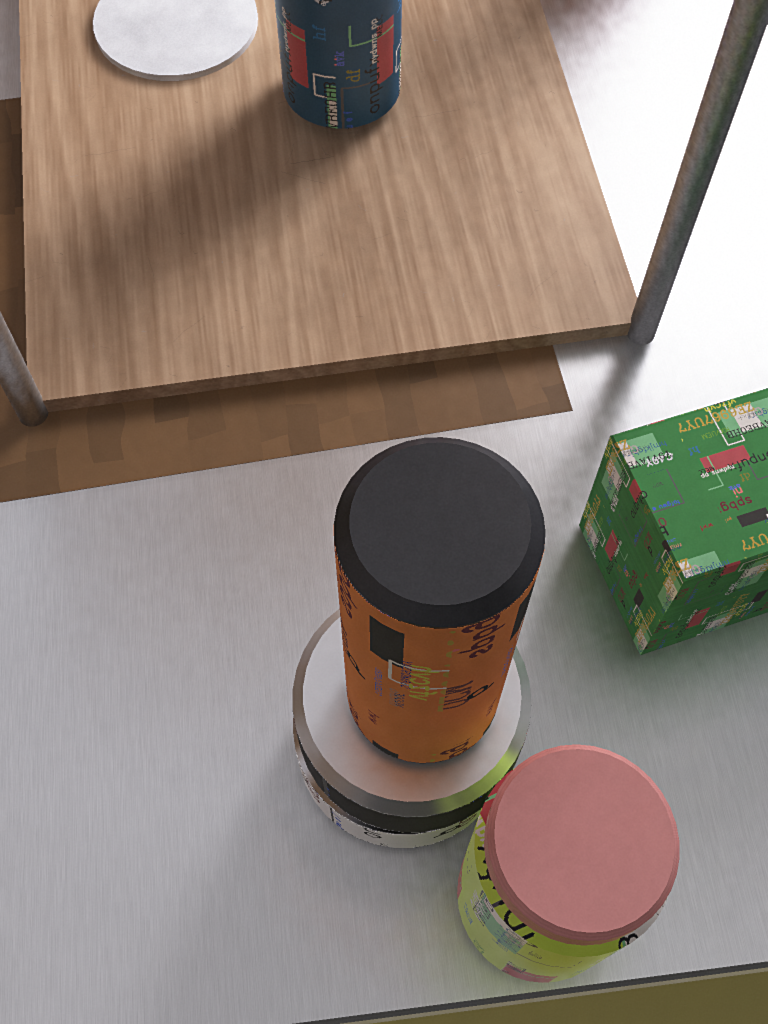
Between point (154, 140) and the jar at (567, 863), the one lying at greater depth is point (154, 140).
Between the can at (433, 591) and point (686, 205), the one more in the foreground is the can at (433, 591).
Point (348, 358) lies at roughly 53.6 cm from the camera.
The estimated depth of point (317, 101) from the camera is 58.2 cm.
From point (449, 975) to the can at (433, 591) it is 21.6 cm.
